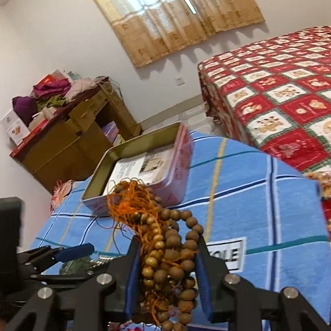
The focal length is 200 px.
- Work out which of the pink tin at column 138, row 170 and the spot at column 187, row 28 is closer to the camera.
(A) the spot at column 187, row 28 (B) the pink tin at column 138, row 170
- (B) the pink tin at column 138, row 170
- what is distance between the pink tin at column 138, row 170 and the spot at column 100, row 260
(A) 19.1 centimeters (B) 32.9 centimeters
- (A) 19.1 centimeters
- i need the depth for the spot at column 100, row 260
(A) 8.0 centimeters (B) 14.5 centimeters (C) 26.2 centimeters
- (C) 26.2 centimeters
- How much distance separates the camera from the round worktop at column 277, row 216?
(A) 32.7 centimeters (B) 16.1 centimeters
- (B) 16.1 centimeters
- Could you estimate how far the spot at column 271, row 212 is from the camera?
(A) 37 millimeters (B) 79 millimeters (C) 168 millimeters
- (C) 168 millimeters
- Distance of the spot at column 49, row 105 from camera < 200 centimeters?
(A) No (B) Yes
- (B) Yes
